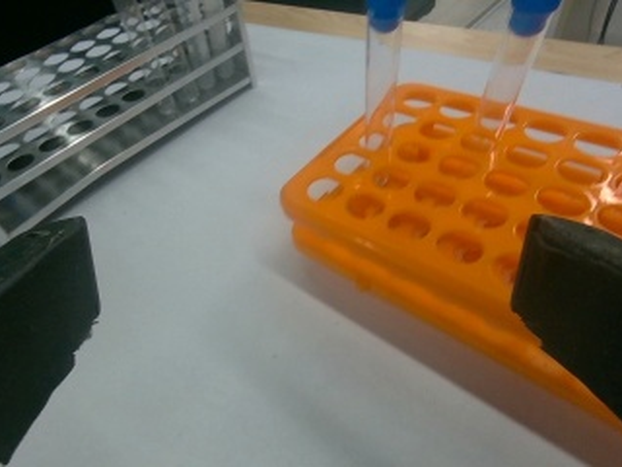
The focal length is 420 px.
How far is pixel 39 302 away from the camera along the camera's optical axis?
0.211 feet

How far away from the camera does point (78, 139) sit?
0.896 ft

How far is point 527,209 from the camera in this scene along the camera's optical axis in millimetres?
184

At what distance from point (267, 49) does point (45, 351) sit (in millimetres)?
420

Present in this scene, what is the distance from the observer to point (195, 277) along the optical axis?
0.239 metres

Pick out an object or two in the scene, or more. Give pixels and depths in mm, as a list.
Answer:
- tubes (381, 69): 187 mm

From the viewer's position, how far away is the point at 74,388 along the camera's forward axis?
0.198m

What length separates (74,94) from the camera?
0.258 m

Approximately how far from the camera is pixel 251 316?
218 millimetres

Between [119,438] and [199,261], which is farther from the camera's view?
[199,261]

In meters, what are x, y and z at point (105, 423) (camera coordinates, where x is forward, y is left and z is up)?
(0.185, 0.094, -0.087)

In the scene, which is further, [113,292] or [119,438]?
[113,292]

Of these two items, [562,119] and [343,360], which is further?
[562,119]

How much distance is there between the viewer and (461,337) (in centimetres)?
18.7

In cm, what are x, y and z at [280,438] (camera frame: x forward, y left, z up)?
(17.6, 1.3, -8.6)

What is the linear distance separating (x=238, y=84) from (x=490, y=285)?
28.3cm

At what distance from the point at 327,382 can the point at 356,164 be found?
10.9 cm

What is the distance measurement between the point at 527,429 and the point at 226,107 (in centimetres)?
30.8
